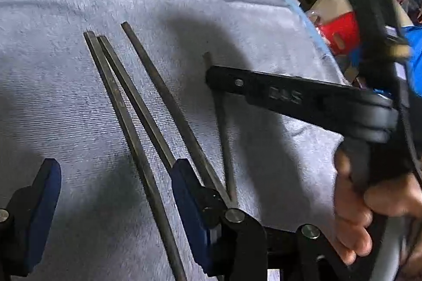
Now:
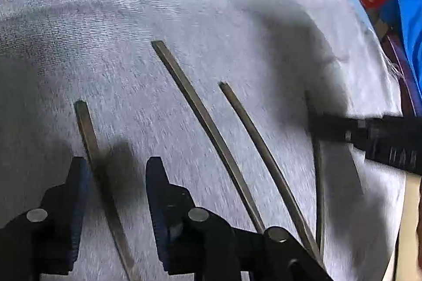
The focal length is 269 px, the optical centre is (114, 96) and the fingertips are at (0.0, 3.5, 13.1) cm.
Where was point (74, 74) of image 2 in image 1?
[25, 51]
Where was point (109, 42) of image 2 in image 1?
[60, 32]
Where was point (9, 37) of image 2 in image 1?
out of view
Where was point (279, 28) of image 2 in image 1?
[227, 42]
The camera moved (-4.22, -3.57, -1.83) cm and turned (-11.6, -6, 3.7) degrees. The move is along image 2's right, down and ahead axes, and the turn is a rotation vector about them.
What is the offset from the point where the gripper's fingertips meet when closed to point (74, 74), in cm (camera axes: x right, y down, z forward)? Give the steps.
Match in image 1: (25, 51)
Lens distortion: too large to triangulate
Estimated depth ≈ 17.2 cm
Right of the camera = (x - centre x) · depth / focal length = (74 - 114) · 17.2 / 269 = -2.6 cm
Down from the camera = (y - centre y) · depth / focal length = (74 - 96) · 17.2 / 269 = -1.4 cm
From the fingertips = (right, down, depth) - fingertips = (-2.6, -1.4, 17.2) - (0.0, 3.5, 13.1) = (-2.6, -4.9, 4.1) cm
If I closed now, would that point be between the fingertips? no
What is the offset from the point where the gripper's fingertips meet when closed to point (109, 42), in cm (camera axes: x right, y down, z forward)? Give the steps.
Match in image 1: (60, 32)
Lens distortion: too large to triangulate
Estimated depth ≈ 18.4 cm
Right of the camera = (x - centre x) · depth / focal length = (109 - 114) · 18.4 / 269 = -0.3 cm
Down from the camera = (y - centre y) · depth / focal length = (42 - 96) · 18.4 / 269 = -3.7 cm
From the fingertips = (right, down, depth) - fingertips = (-0.3, -3.7, 18.4) - (0.0, 3.5, 13.1) = (-0.3, -7.2, 5.3) cm
If I closed now, would that point be between the fingertips? no
